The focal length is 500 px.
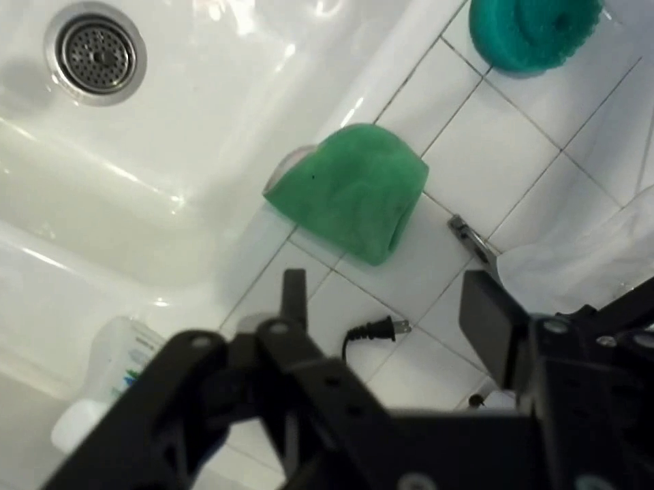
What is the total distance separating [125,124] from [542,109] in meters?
0.462

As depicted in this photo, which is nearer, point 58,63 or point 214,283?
point 214,283

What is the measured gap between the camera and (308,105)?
21.11 inches

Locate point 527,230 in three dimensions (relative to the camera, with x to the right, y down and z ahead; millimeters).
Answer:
(201, -15, 517)

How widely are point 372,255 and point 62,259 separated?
0.278 metres

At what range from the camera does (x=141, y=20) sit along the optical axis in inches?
22.53

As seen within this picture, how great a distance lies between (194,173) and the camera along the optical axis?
628 millimetres

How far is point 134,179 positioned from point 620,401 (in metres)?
0.596

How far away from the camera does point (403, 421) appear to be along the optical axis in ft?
0.310

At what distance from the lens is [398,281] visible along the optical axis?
0.507m

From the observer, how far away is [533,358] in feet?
0.388

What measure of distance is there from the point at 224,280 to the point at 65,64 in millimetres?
335

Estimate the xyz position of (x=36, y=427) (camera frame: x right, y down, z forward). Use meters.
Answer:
(-0.254, 0.160, 0.423)

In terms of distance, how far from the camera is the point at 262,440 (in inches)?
21.07

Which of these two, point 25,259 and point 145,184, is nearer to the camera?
point 25,259

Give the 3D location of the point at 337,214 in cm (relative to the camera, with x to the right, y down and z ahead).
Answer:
(0.9, -2.8, 44.9)

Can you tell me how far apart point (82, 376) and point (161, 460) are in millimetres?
445

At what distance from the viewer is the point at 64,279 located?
434 mm

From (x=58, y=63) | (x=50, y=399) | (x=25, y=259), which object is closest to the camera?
(x=25, y=259)

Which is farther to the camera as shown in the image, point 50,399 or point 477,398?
point 477,398

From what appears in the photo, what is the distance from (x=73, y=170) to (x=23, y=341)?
0.736 feet

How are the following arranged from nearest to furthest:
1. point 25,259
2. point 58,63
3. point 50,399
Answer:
point 25,259 → point 50,399 → point 58,63

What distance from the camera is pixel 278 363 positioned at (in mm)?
107
